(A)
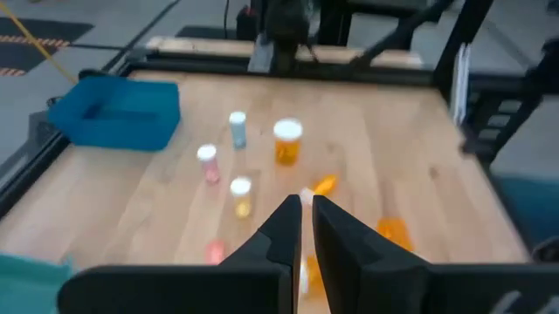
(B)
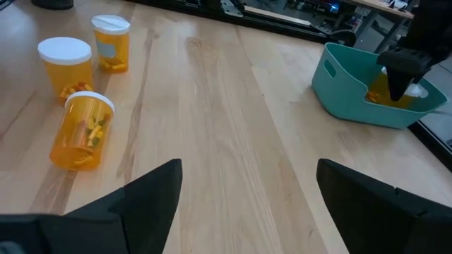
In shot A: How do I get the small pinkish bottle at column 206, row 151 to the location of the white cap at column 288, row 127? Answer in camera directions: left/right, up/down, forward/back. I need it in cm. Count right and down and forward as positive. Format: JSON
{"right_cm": 11.9, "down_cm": -3.8, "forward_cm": 3.5}
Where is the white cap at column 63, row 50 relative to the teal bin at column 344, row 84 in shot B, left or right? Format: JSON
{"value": "left"}
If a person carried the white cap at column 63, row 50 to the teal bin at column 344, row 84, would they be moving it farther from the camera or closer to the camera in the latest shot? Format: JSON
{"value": "farther"}
